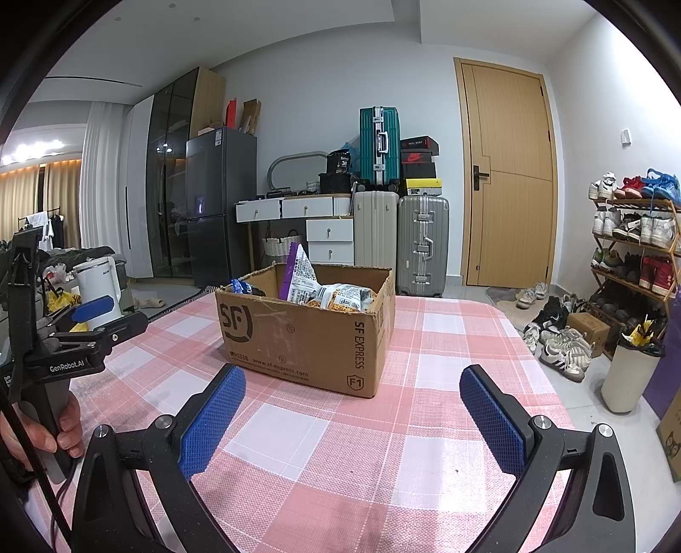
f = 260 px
Depth of the spot at 210,98 from the viewer? (Unit: cm) No need to be exact. Leave out the unit.
Answer: 214
Distance to the spot at 470,111 exceeds distance to the spot at 415,367 by how much? (Unit: cm) No need to be exact. Leave out the unit.
Answer: 152
What's the camera depth reading for the spot at 314,229? (Unit: cm) No need to be exact. Leave out the unit.
Answer: 214
Not the pixel distance, the real one: how far is the spot at 415,367 from the spot at 352,75? (Unit: cm) No need to be exact. Leave out the unit.
Answer: 287
Compute the depth of the spot at 207,251 in camera coordinates. (Unit: cm) No need to be exact. Leave out the unit.
Answer: 242
